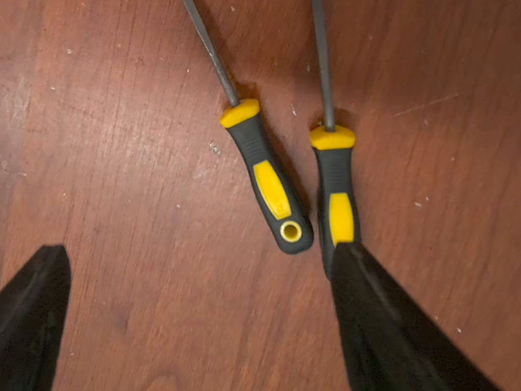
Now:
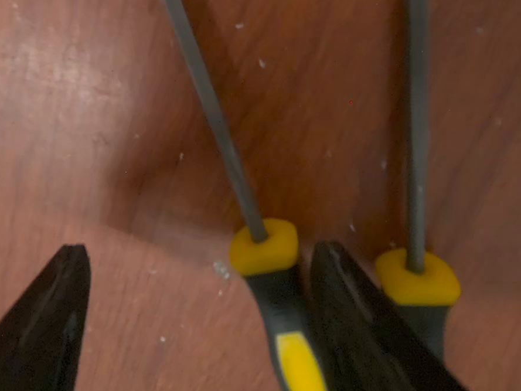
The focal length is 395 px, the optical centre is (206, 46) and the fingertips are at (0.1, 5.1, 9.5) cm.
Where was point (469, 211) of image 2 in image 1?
[362, 96]
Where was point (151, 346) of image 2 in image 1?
[171, 212]
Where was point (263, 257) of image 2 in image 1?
[239, 115]
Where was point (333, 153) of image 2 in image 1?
[278, 63]
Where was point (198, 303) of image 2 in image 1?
[201, 175]
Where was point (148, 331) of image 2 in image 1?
[169, 200]
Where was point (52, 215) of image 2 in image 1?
[108, 116]
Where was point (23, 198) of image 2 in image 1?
[90, 105]
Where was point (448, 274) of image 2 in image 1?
[349, 132]
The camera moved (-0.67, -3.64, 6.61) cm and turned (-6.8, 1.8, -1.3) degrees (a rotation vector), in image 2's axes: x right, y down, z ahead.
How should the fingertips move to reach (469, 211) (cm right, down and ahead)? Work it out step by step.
Same point in image 1: (362, 96)
Lens distortion: small
Corrected for the turn = (362, 96) rotated by (6.8, -1.8, 1.3) degrees = (346, 52)
Parallax in y = 52 - 211 = -159 px
Pixels from centre = 52 - 46 = 6 px
Depth = (focal length · move down - pixels from centre · move ahead) / parallax = (395 · (-3.64) - 6 · 6.61) / (-159) = (-1437.8 - 39.66) / (-159) = -1477.46 / (-159) = 9.3 cm
Right of the camera ≈ 6.2 cm
Down from the camera ≈ 3.6 cm
Offset = (right, down, depth) - fingertips = (6.2, 3.6, 9.3) - (0.1, 5.1, 9.5) = (6.1, -1.5, -0.2) cm
Between the fingers? no
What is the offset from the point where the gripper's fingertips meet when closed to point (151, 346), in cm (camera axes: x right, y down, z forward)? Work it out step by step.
Same point in image 1: (171, 212)
Lens distortion: small
Corrected for the turn = (171, 212) rotated by (6.8, -1.8, 1.3) degrees = (157, 159)
Parallax in y = 159 - 346 = -187 px
Pixels from centre = 159 - 46 = 113 px
Depth = (focal length · move down - pixels from centre · move ahead) / parallax = (395 · (-3.64) - 113 · 6.61) / (-187) = (-1437.8 - 746.93) / (-187) = -2184.73 / (-187) = 11.7 cm
Right of the camera ≈ -1.6 cm
Down from the camera ≈ 8.3 cm
Offset = (right, down, depth) - fingertips = (-1.6, 8.3, 11.7) - (0.1, 5.1, 9.5) = (-1.7, 3.2, 2.2) cm
Between the fingers? no
